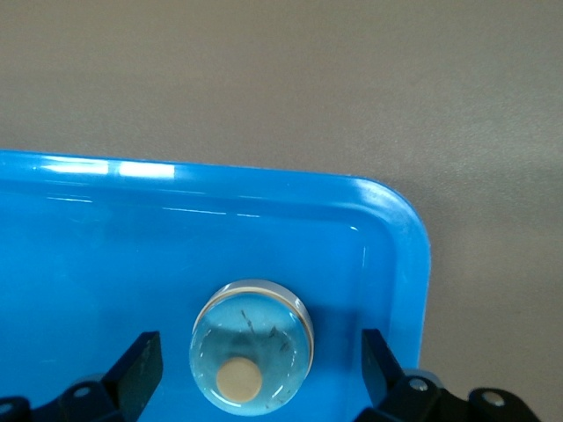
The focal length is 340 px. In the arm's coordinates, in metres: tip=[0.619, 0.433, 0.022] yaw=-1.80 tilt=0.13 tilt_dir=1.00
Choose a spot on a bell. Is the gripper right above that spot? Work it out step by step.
Bell: pixel (252, 346)
Going straight down, the gripper lands at: (261, 336)
Offset right in the image ≈ -0.001 m
Offset up in the image ≈ 0.003 m
Image right, in the arm's axes = (cos(yaw), sin(yaw)) = (cos(-1.80), sin(-1.80)) = (-0.227, -0.974)
Image up, in the arm's axes = (-sin(yaw), cos(yaw)) = (0.974, -0.227)
Move = offset right × image right + offset up × image up = -0.001 × (-0.227, -0.974) + 0.003 × (0.974, -0.227) = (0.003, 0.000) m
Target = tip + move = (0.619, 0.433) + (0.003, 0.000) = (0.622, 0.433) m
Distance to move = √(0.003² + 0.000²) = 0.003 m
Lined up (within 0.02 m)? 0.003 < 0.02, so yes
